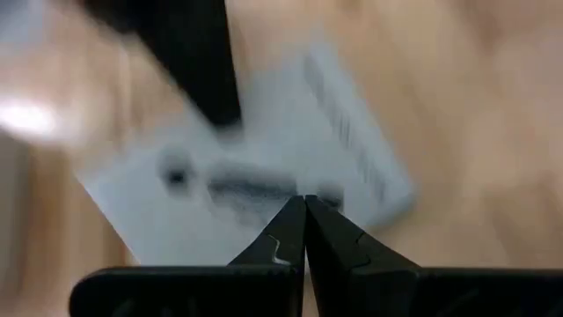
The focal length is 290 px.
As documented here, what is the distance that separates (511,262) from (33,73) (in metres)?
0.330

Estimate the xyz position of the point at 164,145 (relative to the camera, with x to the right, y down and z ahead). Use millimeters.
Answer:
(-72, -9, 173)

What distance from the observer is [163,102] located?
18.6 cm

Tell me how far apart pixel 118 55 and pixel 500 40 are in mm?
246

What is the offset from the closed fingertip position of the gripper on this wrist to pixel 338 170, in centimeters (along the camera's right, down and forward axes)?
(1.8, -1.4, 3.6)

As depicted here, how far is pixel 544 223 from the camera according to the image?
0.388ft

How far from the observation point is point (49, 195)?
0.592 ft

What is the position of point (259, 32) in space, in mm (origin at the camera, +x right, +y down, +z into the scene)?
(-16, -85, 187)

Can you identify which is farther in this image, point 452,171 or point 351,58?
point 351,58

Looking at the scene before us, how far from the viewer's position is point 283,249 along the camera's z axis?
64 millimetres

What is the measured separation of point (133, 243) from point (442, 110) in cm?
17.8

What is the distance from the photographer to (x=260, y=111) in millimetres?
166

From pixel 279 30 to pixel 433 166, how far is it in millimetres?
124

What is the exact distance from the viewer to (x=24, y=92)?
218mm

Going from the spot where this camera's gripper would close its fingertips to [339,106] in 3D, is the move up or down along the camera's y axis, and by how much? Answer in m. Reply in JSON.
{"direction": "up", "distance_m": 0.049}

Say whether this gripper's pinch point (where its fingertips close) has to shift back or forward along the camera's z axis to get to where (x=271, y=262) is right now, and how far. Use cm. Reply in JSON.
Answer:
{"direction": "back", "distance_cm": 5.1}

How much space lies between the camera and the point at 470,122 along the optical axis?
13.8 centimetres

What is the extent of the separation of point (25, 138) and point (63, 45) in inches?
3.23

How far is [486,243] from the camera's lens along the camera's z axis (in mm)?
120

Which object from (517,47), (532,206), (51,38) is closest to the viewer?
(532,206)

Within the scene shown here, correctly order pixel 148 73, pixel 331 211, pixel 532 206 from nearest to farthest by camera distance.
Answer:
pixel 331 211 → pixel 532 206 → pixel 148 73

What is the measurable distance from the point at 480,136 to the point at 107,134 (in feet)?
0.713

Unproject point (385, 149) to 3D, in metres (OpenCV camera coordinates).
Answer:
(0.052, -0.006, 0.143)

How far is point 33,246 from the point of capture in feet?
0.558

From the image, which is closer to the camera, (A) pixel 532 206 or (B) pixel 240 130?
(A) pixel 532 206

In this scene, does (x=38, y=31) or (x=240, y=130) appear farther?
(x=38, y=31)

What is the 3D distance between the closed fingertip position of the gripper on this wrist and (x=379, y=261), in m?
0.051
